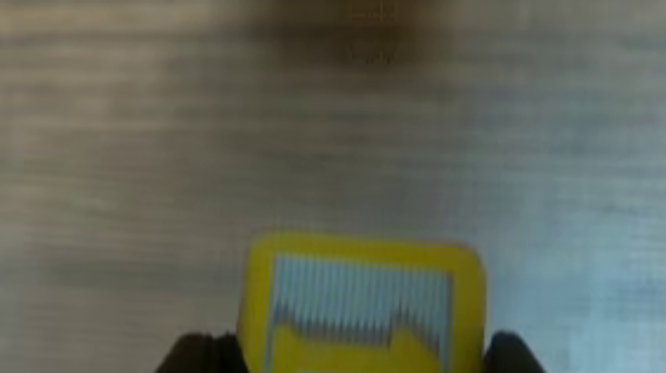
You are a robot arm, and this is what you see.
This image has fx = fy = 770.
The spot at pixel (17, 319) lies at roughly 8.3 inches from the camera.
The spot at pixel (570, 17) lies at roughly 5.5 inches from the camera.
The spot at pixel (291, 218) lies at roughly 6.9 inches from the camera.
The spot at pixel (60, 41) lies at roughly 6.6 inches from the camera.
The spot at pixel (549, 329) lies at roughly 6.8 inches from the camera.
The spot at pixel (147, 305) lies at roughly 7.8 inches from the camera.
